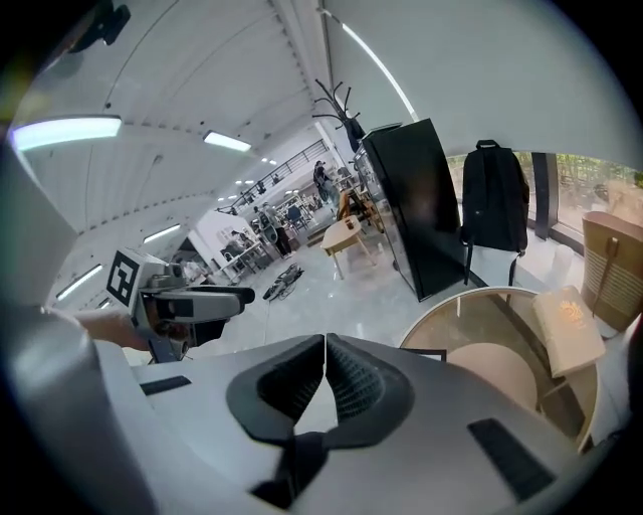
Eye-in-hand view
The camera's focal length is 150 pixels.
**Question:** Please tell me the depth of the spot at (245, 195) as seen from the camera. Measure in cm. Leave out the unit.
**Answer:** 428

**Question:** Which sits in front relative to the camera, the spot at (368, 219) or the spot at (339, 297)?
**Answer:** spot at (339, 297)

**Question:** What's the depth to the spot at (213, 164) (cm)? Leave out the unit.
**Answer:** 281

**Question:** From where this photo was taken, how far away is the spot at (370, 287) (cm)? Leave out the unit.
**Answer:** 147

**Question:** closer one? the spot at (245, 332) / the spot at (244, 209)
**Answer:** spot at (245, 332)

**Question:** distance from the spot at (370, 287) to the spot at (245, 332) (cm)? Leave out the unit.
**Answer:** 190

